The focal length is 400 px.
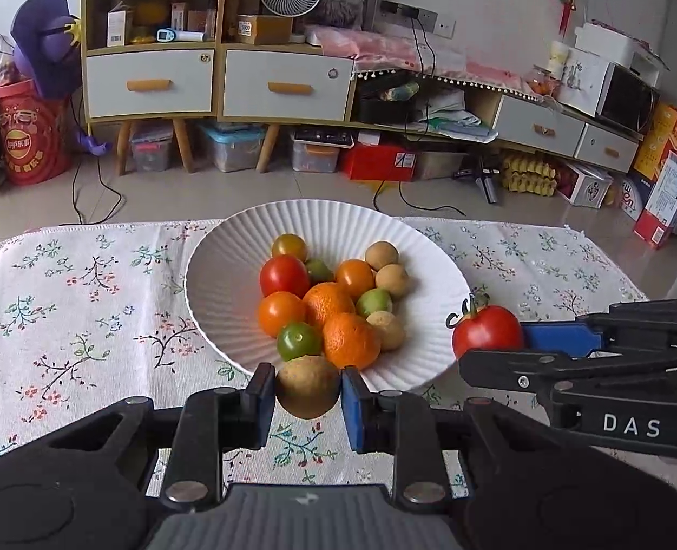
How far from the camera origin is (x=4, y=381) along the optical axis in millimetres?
198

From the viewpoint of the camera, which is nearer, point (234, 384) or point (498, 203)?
point (234, 384)

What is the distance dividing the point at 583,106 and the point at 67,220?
72.43 inches

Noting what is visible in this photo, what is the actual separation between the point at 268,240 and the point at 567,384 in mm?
259

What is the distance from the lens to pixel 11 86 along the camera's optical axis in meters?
0.762

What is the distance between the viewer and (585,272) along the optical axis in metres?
0.440

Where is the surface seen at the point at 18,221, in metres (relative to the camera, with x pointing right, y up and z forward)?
(-0.851, 0.149, 0.822)

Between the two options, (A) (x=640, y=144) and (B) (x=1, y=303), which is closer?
(B) (x=1, y=303)

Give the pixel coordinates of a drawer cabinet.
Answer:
[216, 79]

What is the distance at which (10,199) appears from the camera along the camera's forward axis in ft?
2.901

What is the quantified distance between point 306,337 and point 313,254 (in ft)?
0.406

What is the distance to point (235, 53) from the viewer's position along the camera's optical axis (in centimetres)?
91.4

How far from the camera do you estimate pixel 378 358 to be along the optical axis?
0.254 m

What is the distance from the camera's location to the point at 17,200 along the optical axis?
2.914 feet

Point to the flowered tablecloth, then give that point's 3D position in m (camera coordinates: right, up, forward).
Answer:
[64, 322], at (-0.204, -0.035, 0.251)

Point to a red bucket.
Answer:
(30, 132)

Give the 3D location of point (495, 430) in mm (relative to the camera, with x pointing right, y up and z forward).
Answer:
(36, -34, 81)

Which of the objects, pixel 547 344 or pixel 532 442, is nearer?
pixel 532 442

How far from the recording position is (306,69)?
39.20 inches

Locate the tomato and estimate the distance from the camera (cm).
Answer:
(486, 330), 17.4 cm

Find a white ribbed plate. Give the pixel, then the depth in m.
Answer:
(221, 290), 0.269 m

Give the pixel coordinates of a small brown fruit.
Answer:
(308, 386)

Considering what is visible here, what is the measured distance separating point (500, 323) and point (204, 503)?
6.01 inches
